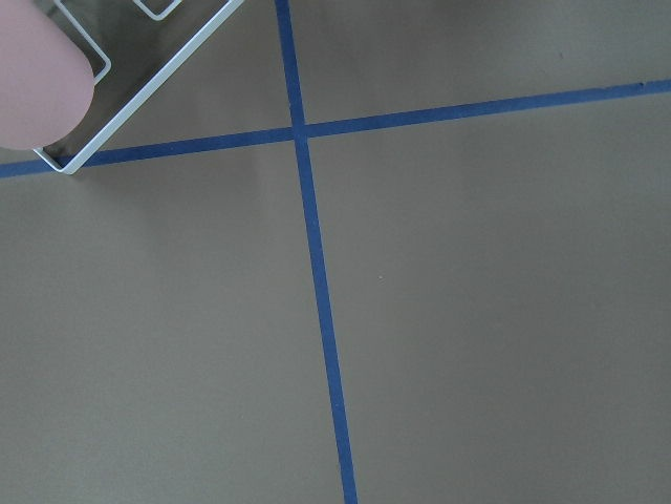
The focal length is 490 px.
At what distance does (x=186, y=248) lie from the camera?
1.188 feet

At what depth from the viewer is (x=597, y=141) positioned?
0.37 metres

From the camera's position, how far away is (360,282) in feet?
1.21

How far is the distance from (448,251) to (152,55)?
0.864ft

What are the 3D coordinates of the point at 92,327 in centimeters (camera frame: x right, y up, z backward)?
(-18.0, -5.3, -36.1)

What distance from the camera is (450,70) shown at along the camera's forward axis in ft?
1.20

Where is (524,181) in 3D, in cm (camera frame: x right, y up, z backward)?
(14.3, 5.6, -37.0)

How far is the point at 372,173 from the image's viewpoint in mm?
366

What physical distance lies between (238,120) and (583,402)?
1.112 feet

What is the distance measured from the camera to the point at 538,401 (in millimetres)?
374

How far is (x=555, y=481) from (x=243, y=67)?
1.291 feet

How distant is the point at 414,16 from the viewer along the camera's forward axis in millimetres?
365

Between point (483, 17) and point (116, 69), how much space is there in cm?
27.6

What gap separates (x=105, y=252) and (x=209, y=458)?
0.563 ft

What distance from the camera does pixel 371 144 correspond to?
1.200 feet

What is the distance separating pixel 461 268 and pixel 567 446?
0.16 m

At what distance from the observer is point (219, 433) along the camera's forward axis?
0.36 metres

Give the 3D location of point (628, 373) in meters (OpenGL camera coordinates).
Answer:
(0.226, -0.091, -0.376)
